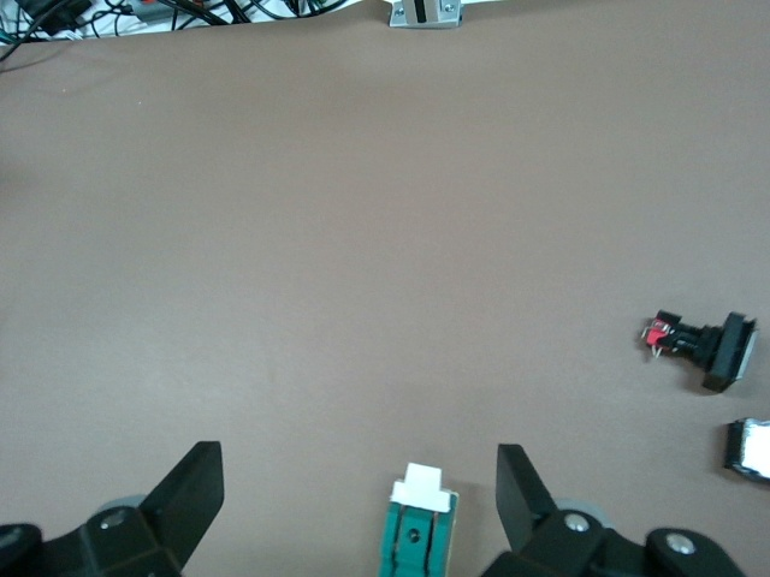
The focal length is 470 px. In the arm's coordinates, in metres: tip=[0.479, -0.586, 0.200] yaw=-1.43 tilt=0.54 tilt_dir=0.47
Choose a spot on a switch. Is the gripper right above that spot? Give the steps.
Switch: pixel (422, 528)
Going straight down, the gripper lands at: (421, 482)
Error right in the picture: about -0.001 m
Error up in the picture: about -0.027 m
Picture right, in the arm's axes = (cos(yaw), sin(yaw)) = (cos(-1.43), sin(-1.43)) = (0.140, -0.990)
Picture up, in the arm's axes = (-sin(yaw), cos(yaw)) = (0.990, 0.140)
Move = error right * picture right + error up * picture up = -0.001 * (0.140, -0.990) + (-0.027) * (0.990, 0.140) = (-0.027, -0.003) m
Goal = tip + move = (0.479, -0.586) + (-0.027, -0.003) = (0.452, -0.589) m
Length of the move = sqrt((-0.027)^2 + (-0.003)^2) = 0.027 m
Lined up (within 0.02 m)? 0.027 >= 0.02, so no
